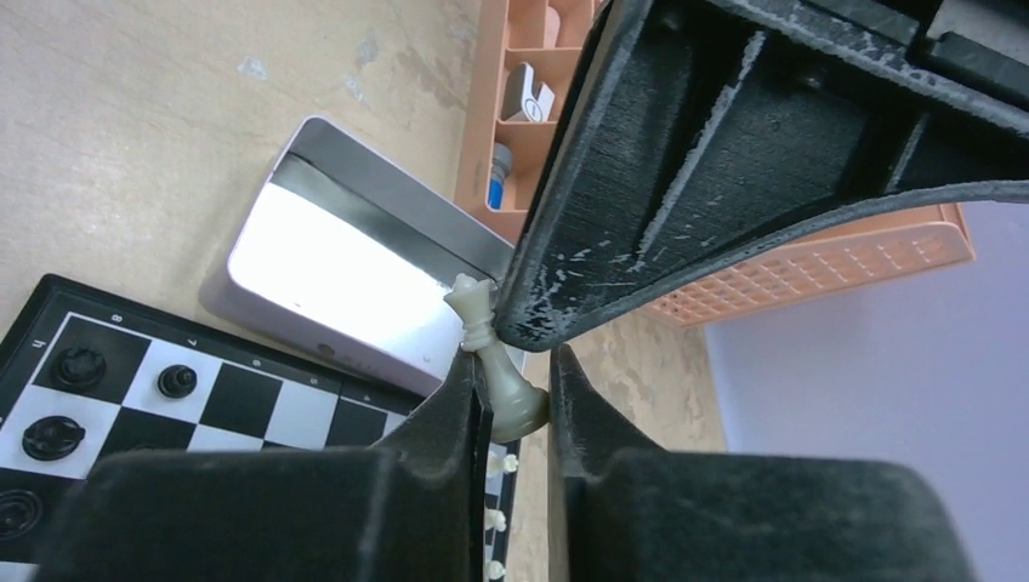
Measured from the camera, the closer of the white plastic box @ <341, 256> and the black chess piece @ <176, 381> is the black chess piece.
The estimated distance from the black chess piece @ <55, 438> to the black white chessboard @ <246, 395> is 7 centimetres.
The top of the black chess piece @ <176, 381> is 2 centimetres above the tabletop.
